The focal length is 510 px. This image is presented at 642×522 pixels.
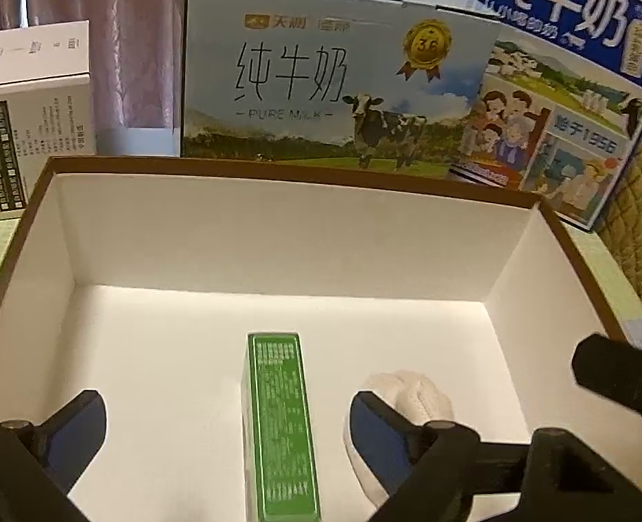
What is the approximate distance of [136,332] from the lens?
1.124 feet

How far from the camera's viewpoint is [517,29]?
456mm

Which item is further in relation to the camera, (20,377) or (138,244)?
(138,244)

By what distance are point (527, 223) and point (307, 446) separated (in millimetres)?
238

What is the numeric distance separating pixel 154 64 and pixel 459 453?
1409 millimetres

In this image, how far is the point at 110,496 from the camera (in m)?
0.254

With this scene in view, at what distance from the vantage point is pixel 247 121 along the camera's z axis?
0.413 metres

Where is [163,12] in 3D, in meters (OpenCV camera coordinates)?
(-0.391, -0.663, 1.196)

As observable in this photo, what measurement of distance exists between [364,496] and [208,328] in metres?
0.160

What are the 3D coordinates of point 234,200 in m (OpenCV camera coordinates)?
(-0.055, -0.039, 0.324)

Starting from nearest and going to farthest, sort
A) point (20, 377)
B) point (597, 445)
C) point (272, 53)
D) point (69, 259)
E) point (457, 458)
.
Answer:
point (457, 458), point (20, 377), point (597, 445), point (69, 259), point (272, 53)

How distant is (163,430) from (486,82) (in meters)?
0.452

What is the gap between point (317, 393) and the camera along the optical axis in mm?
338

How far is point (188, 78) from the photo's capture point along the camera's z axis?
36.9 centimetres

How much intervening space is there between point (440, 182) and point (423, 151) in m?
0.160

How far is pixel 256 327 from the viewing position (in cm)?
36.8

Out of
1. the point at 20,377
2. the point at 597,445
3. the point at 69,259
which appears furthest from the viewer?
the point at 69,259

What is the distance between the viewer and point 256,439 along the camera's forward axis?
9.66 inches

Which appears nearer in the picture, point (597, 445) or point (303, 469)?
point (303, 469)

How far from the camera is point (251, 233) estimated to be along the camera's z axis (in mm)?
345

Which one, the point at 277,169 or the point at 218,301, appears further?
the point at 218,301

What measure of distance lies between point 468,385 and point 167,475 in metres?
0.224

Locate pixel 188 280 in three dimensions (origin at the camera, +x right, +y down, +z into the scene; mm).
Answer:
(-97, 14, 369)
